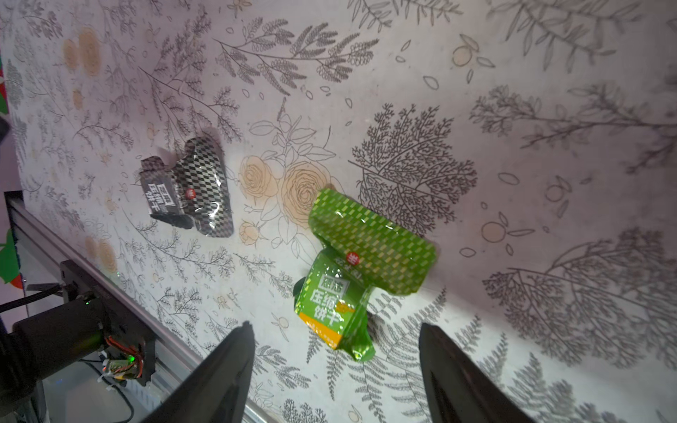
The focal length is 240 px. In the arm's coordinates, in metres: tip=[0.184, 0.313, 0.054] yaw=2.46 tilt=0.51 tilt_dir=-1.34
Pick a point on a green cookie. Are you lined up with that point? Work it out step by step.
Green cookie: at (365, 263)
Going straight down, the gripper lands at: (357, 307)
Gap right in the image ≈ 0.002 m
Gap up in the image ≈ 0.018 m
Image right, in the arm's axes = (cos(yaw), sin(yaw)) = (cos(2.46), sin(2.46)) = (-0.777, 0.630)
Image up, in the arm's axes = (-sin(yaw), cos(yaw)) = (-0.630, -0.777)
Move = gap right * image right + gap up * image up = 0.002 * (-0.777, 0.630) + 0.018 * (-0.630, -0.777) = (-0.013, -0.013) m
Target = tip + move = (0.184, 0.313) + (-0.013, -0.013) = (0.171, 0.300) m
Length of the move = sqrt((-0.013)^2 + (-0.013)^2) = 0.018 m
Lined up (within 0.02 m)? 0.018 < 0.02, so yes
